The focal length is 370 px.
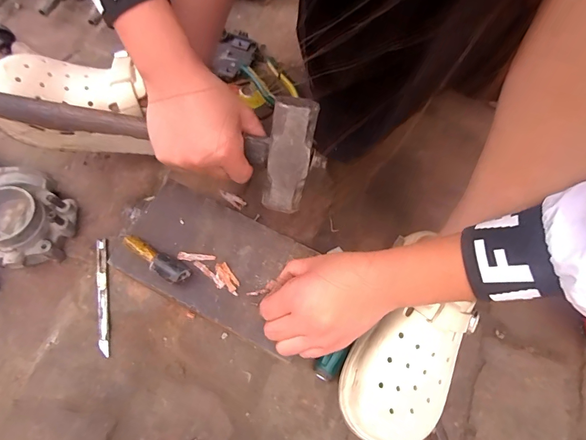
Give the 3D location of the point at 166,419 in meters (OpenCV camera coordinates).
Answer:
(-0.136, 0.214, 0.403)

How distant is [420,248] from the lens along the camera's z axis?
1.027ft

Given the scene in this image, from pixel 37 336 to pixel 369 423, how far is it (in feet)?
1.222

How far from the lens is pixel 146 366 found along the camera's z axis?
42.2 centimetres

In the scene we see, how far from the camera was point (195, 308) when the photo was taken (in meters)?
0.393

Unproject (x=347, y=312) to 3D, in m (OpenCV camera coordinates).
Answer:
(0.048, 0.081, 0.326)

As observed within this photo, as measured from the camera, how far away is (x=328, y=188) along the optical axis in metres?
0.535

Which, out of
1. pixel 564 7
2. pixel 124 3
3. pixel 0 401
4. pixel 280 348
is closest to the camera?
pixel 564 7

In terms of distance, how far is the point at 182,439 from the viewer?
0.396 m

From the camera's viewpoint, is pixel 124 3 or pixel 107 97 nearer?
pixel 124 3

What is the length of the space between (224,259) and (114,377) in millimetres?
176

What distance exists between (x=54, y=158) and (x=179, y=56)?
30.5 centimetres

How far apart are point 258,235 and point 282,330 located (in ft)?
0.403

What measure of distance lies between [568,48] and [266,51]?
0.507 metres

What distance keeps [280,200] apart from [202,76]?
5.28 inches

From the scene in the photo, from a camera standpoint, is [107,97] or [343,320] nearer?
[343,320]

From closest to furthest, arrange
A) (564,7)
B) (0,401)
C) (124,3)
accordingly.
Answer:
(564,7)
(124,3)
(0,401)

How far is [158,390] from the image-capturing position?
41.3cm

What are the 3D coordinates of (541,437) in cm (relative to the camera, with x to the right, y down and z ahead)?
(27.9, 24.4, 41.8)

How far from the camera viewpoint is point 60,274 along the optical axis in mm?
449

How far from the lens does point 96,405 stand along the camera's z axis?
0.399m

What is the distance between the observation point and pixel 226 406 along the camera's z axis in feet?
1.355
